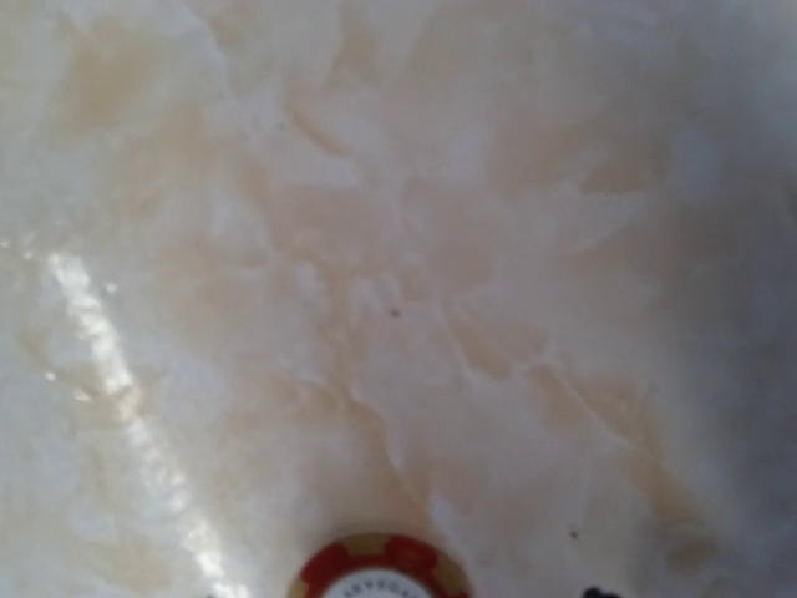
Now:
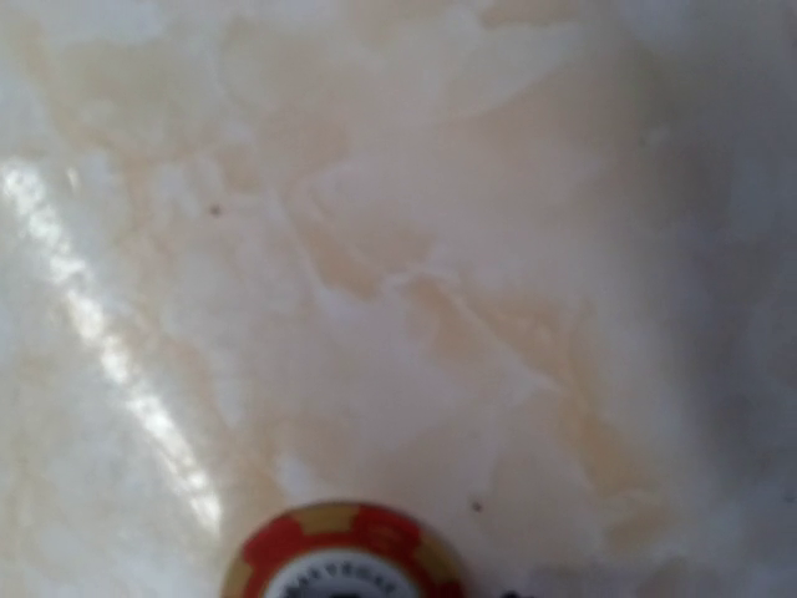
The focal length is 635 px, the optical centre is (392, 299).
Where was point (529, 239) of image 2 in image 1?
[613, 339]
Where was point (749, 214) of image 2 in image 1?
[764, 321]
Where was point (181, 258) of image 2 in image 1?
[367, 346]
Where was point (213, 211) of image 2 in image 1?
[393, 313]
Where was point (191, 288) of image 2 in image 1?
[373, 368]
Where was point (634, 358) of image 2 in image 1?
[685, 424]
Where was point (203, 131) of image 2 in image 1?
[388, 256]
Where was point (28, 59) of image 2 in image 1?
[253, 192]
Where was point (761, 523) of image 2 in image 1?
[783, 553]
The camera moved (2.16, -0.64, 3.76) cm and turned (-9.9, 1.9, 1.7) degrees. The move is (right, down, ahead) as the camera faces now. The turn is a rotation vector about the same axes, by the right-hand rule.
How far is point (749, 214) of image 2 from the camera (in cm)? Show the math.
In image 1: (764, 321)
Lens distortion: too large to triangulate
Depth by eye ≈ 9.1 cm
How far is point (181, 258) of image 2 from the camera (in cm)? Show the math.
In image 1: (367, 346)
Lens distortion: small
Corrected for the turn = (367, 346) rotated by (9.9, -1.9, -1.7) degrees = (346, 237)
Shift in x = 346 - 181 = 165 px
Pixels from centre = 346 - 392 = -46 px
Depth = (focal length · move right - pixels from centre · move ahead) / shift = (635 · 2.16 - (-46) · 3.76) / 165 = (1371.6 - (-172.96)) / 165 = 1544.56 / 165 = 9.4 cm
